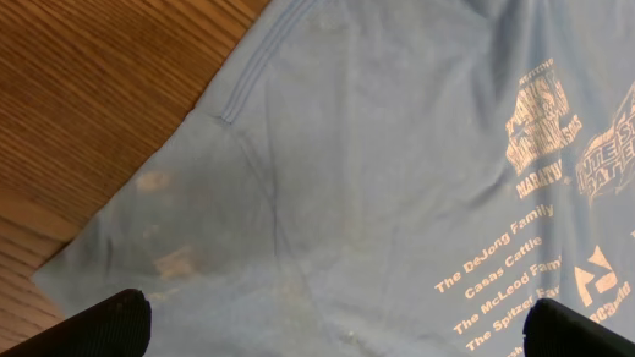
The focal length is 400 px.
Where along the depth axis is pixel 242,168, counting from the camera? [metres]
The camera is 0.246 m from pixel 242,168.
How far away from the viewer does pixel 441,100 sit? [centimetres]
Approximately 26.4 cm.
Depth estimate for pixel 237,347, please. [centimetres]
Somewhere near 26.4 cm.
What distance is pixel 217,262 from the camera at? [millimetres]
It's about 253 mm away.
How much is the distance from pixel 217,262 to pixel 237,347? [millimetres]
Straight line: 60 mm.
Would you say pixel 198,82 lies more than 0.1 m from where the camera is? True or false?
True.
